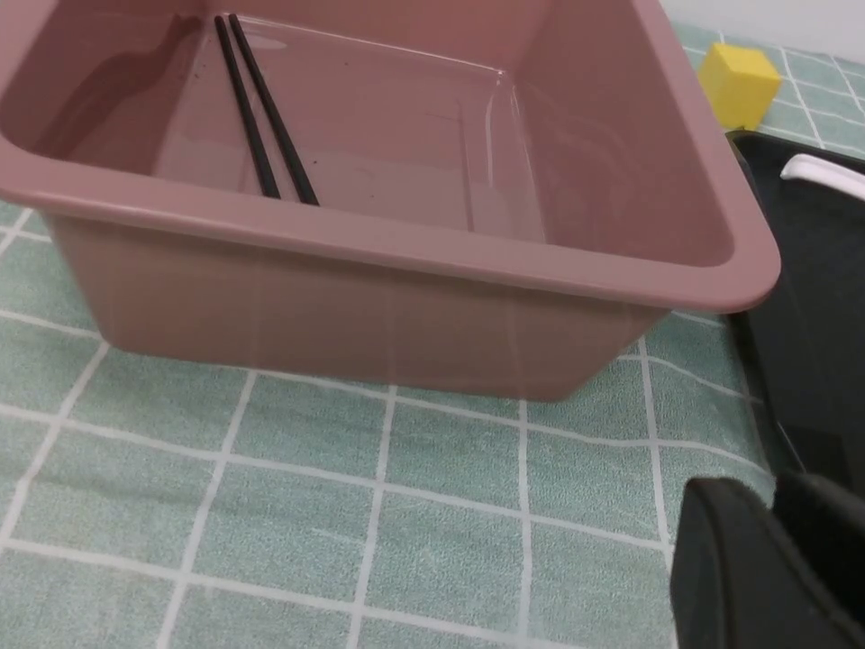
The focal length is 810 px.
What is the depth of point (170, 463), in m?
0.232
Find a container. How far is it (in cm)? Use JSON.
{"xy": [536, 214], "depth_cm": 36.3}
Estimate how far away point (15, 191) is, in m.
0.176
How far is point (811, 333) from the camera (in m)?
0.347
